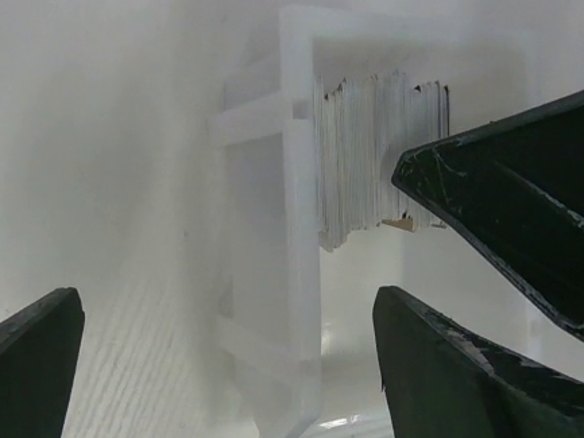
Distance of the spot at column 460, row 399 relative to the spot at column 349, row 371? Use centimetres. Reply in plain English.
The estimated distance from the spot at column 460, row 399 to the spot at column 349, row 371 is 21.5 centimetres.

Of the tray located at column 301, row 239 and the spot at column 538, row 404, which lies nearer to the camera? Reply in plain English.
The nearer to the camera, of the tray located at column 301, row 239 and the spot at column 538, row 404, is the spot at column 538, row 404.

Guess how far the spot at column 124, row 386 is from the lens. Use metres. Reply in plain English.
The distance between the lens and the spot at column 124, row 386 is 0.246 metres.

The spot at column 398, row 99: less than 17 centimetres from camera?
no

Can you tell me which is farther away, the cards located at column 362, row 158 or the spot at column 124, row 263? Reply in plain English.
Looking at the cards located at column 362, row 158 and the spot at column 124, row 263, the one further back is the spot at column 124, row 263.

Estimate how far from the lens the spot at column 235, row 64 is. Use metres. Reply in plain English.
From the lens, the spot at column 235, row 64 is about 0.268 metres away.

